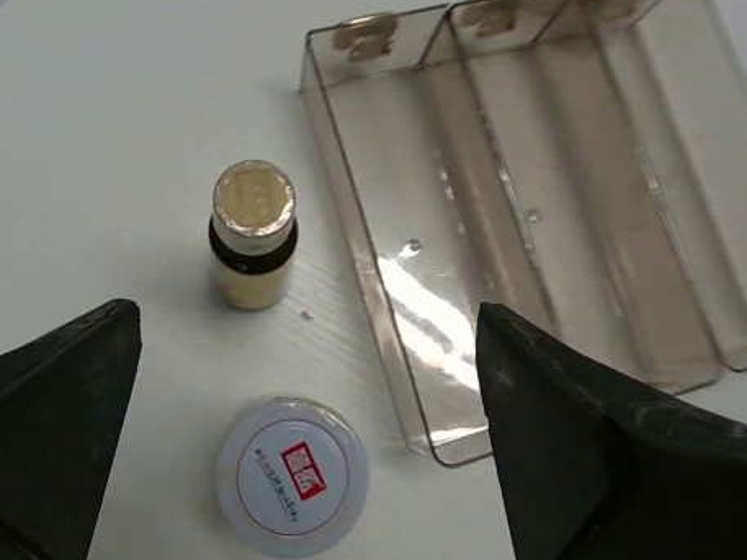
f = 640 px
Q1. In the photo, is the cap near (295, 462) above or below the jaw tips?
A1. below

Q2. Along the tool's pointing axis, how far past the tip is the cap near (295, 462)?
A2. 1.1 cm

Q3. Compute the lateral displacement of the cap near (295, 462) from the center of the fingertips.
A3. 0.8 cm left

